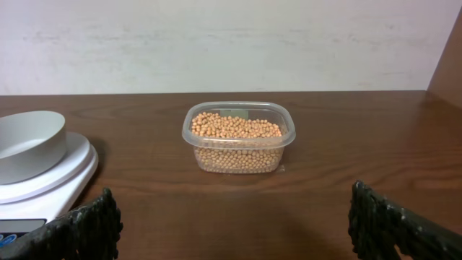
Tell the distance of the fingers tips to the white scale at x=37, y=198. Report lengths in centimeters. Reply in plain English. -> Looks like 30.5 cm.
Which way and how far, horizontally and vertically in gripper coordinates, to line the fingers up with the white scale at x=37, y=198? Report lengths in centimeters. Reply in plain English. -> It's 23.5 cm left and 12.5 cm down in the gripper's frame.
